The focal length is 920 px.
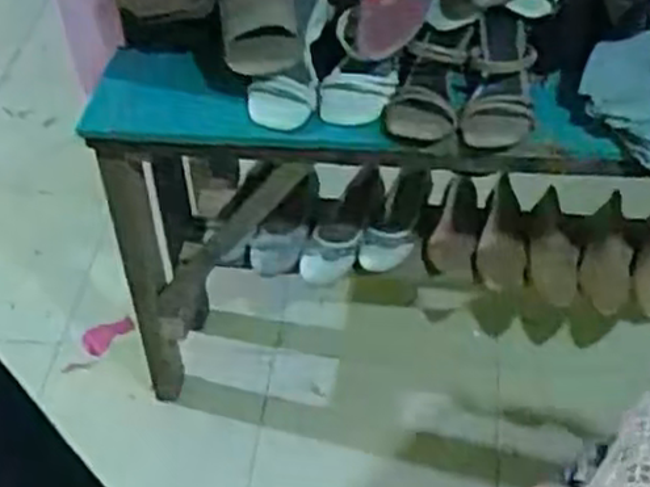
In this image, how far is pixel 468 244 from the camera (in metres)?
1.50

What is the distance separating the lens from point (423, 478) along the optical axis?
1.50 m

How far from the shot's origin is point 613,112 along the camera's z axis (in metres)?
1.07

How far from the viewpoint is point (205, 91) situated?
1.18m

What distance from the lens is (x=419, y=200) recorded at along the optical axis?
1.61 meters

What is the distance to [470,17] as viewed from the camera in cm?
115.4

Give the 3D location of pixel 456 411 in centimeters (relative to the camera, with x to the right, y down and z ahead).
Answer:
(23.0, 29.5, 159.7)

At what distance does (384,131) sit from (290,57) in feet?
0.47

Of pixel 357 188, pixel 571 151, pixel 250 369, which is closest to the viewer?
pixel 571 151

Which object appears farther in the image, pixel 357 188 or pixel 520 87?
pixel 357 188

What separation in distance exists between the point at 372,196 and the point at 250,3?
46.1 centimetres

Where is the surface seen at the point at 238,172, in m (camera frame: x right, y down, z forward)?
(-0.150, -0.123, 1.616)

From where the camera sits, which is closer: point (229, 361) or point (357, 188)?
point (357, 188)

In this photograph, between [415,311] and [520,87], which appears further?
[415,311]

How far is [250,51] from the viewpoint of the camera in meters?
1.12

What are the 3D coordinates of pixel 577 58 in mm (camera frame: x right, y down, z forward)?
(342, -251, 1243)

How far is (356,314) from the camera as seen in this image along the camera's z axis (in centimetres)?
175.8

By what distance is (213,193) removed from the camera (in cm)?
163.5

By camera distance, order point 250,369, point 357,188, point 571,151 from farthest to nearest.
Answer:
point 250,369 > point 357,188 > point 571,151

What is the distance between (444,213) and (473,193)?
0.198 feet

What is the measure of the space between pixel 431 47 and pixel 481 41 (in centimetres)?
7.1

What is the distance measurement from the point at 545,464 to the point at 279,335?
548 millimetres

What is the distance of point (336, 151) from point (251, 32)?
17.4 centimetres
